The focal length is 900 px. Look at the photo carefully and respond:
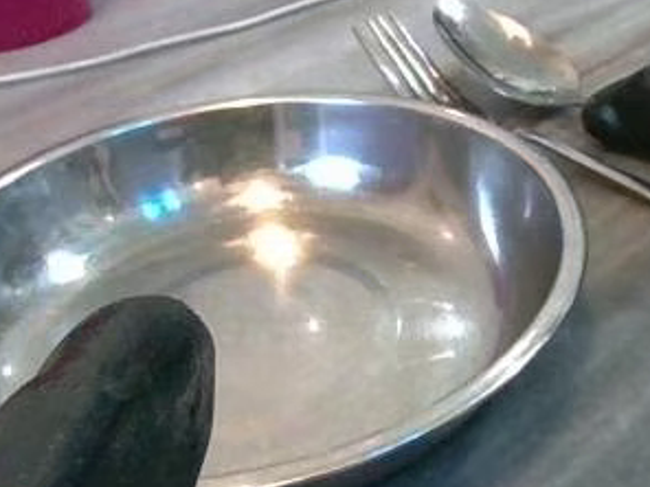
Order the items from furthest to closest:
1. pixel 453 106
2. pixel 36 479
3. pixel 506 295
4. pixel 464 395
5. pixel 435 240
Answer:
pixel 453 106, pixel 435 240, pixel 506 295, pixel 464 395, pixel 36 479

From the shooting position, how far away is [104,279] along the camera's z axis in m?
0.251

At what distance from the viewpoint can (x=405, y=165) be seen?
265 millimetres

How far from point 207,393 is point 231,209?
16.7cm

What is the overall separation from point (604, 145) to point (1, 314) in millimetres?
191

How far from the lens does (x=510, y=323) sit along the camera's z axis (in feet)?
0.700

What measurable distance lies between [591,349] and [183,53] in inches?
10.50

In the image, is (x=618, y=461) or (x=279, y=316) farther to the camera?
(x=279, y=316)

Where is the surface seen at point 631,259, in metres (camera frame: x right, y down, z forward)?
(0.084, 0.004, 0.238)

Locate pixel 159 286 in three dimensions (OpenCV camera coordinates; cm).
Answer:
(-4.4, 1.2, 25.0)

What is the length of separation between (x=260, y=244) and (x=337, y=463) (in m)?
0.107

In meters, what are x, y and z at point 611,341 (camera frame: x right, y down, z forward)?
(0.070, 0.024, 0.212)

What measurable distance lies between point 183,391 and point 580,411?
0.126 meters

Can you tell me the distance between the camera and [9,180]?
24.9cm

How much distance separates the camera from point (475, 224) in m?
0.246

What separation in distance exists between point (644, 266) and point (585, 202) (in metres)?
0.035

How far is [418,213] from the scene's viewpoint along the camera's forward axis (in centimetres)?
25.7

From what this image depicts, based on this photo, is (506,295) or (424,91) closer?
(506,295)

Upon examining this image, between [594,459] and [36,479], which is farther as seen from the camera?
[594,459]

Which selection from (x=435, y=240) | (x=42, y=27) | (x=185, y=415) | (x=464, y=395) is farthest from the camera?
(x=42, y=27)

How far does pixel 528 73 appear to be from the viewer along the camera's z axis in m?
0.316

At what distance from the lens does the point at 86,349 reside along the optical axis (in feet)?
0.284

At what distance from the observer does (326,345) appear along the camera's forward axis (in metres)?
0.226
